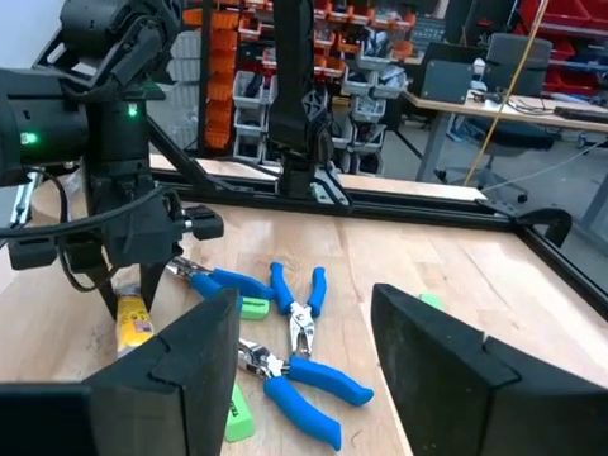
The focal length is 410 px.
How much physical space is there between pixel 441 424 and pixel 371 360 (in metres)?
0.335

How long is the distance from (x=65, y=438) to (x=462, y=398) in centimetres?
5.8

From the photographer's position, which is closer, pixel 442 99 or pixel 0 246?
pixel 0 246

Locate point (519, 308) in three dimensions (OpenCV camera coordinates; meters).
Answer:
(0.255, 0.096, 0.511)

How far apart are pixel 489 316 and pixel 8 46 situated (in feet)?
1.908

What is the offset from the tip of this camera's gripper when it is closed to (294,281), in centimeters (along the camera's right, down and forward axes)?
(-1.2, 4.4, 37.5)

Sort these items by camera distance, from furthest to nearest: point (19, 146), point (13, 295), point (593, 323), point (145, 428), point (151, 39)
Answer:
point (593, 323), point (13, 295), point (151, 39), point (19, 146), point (145, 428)

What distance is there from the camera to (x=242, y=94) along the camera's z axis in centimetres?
222.5

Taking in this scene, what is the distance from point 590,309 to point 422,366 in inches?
22.11

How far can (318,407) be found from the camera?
337mm

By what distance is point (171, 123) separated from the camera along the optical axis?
276.2 centimetres

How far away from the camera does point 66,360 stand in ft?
1.084

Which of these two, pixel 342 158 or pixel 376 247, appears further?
pixel 342 158

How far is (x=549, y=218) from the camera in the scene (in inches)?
27.10

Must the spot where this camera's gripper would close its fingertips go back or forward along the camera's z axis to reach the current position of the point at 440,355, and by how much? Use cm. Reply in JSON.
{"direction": "back", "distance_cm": 3.5}

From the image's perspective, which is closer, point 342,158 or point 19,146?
point 19,146

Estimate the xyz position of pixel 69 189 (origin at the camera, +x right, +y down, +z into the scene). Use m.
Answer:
(-0.306, -0.050, 0.507)

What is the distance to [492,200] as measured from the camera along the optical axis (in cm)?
75.9

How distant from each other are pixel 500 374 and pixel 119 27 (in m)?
0.309

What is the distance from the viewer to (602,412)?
0.045 meters

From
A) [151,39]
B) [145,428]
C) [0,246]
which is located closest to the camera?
[145,428]

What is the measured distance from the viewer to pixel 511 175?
342.2 cm

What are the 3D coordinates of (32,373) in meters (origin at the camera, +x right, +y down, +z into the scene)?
(-0.222, 0.119, 0.314)

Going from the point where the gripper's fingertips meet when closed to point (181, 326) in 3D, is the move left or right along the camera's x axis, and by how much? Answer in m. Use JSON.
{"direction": "left", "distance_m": 0.023}

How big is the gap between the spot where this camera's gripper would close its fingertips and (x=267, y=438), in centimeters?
24.1

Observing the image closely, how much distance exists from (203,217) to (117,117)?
4.61 inches

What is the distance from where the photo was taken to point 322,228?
0.610 metres
